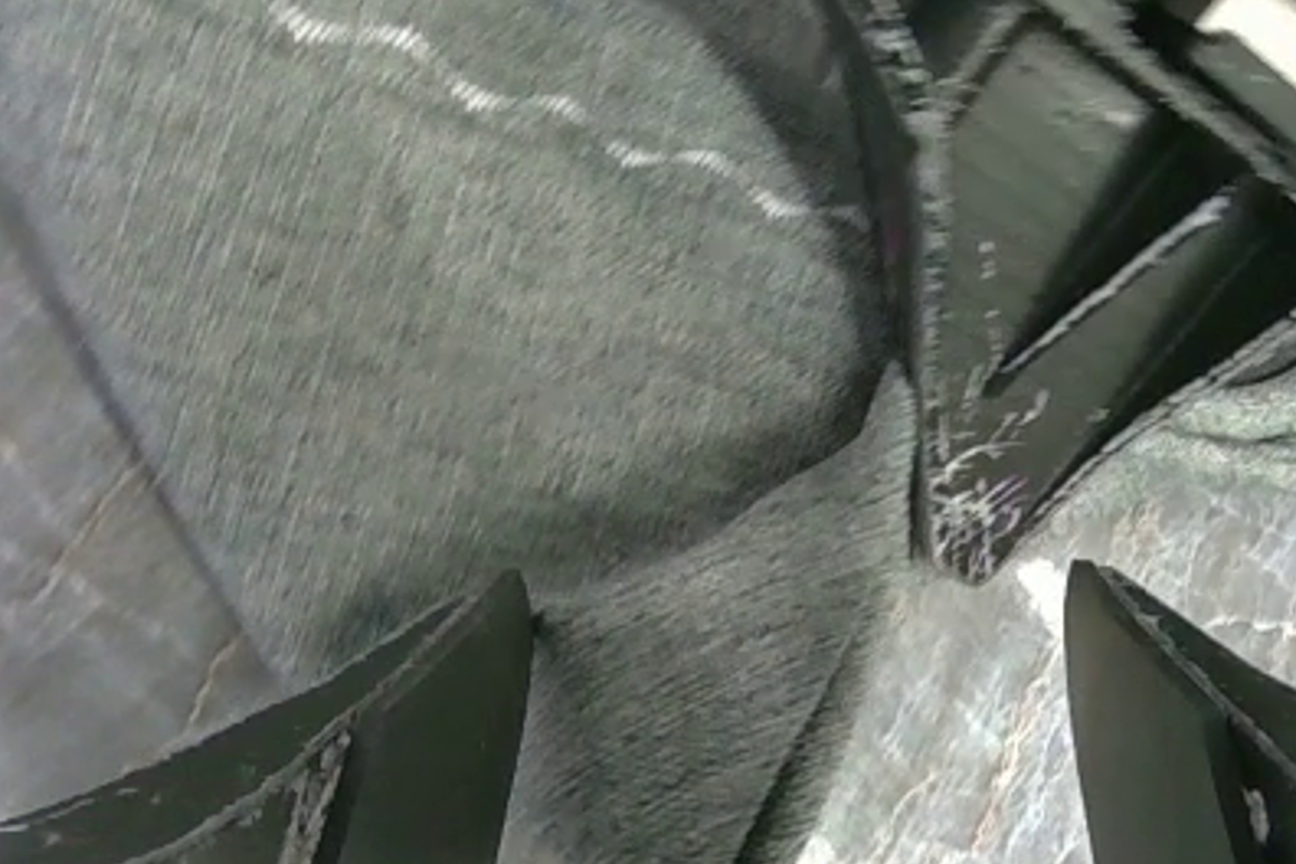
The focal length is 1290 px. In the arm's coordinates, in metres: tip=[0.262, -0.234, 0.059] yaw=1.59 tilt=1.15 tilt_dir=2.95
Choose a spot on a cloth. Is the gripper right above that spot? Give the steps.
Cloth: at (404, 80)
Spot straight below the gripper: (721, 620)
Error right in the picture ≈ -0.044 m
Error up in the picture ≈ 0.074 m
Picture right, in the arm's axes = (cos(yaw), sin(yaw)) = (cos(1.59), sin(1.59)) = (-0.019, 1.000)
Picture up, in the arm's axes = (-sin(yaw), cos(yaw)) = (-1.000, -0.019)
Move = error right × picture right + error up × picture up = -0.044 × (-0.019, 1.000) + 0.074 × (-1.000, -0.019) = (-0.073, -0.045) m
New position = tip + move = (0.262, -0.234) + (-0.073, -0.045) = (0.189, -0.279) m
Length of the move = √((-0.073)² + (-0.045)²) = 0.086 m
Lined up (within 0.02 m)? 0.086 ≥ 0.02, so no
